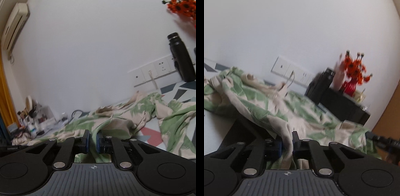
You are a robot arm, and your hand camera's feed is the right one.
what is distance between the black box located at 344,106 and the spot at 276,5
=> Approx. 0.703 metres.
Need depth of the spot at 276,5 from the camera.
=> Approx. 0.526 metres.
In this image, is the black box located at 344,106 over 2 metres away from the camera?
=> No.
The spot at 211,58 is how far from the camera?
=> Approx. 0.481 metres.
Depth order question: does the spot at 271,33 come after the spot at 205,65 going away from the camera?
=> Yes.
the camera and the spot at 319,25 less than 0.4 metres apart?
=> No.
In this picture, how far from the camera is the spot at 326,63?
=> Approx. 0.849 metres.
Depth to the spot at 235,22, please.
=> Approx. 0.469 metres.
